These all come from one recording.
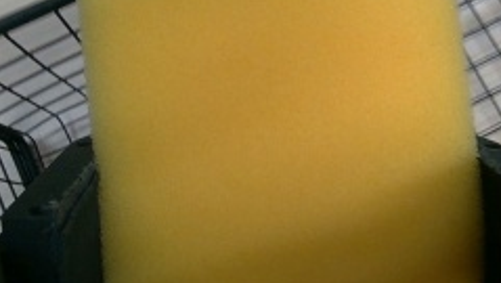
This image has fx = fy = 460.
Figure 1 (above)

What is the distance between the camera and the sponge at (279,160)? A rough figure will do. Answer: The z-distance from the camera to the sponge at (279,160) is 0.08 m.
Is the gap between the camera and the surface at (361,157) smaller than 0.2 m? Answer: Yep.
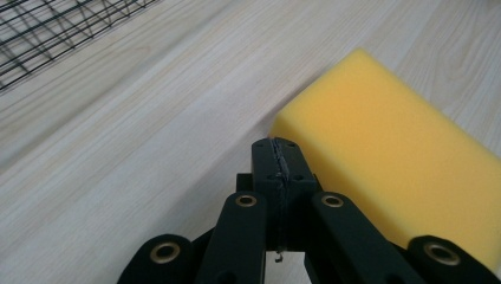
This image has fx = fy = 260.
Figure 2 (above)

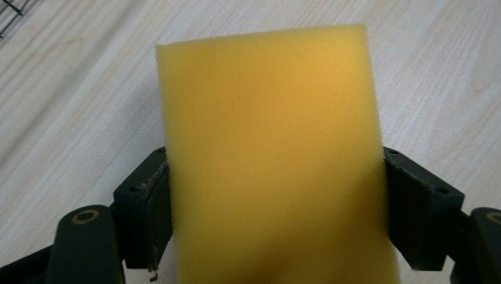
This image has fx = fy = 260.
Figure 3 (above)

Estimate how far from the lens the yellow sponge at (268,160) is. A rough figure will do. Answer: Judging by eye, the yellow sponge at (268,160) is 0.08 m from the camera.
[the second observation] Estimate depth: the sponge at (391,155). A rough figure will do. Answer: The camera is separated from the sponge at (391,155) by 0.12 m.
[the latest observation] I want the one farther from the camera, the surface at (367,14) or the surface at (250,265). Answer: Between the surface at (367,14) and the surface at (250,265), the object deeper in the scene is the surface at (367,14).
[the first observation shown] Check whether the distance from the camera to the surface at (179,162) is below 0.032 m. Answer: Nope.
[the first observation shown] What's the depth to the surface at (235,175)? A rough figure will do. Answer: Looking through the camera, the surface at (235,175) is about 0.08 m away.
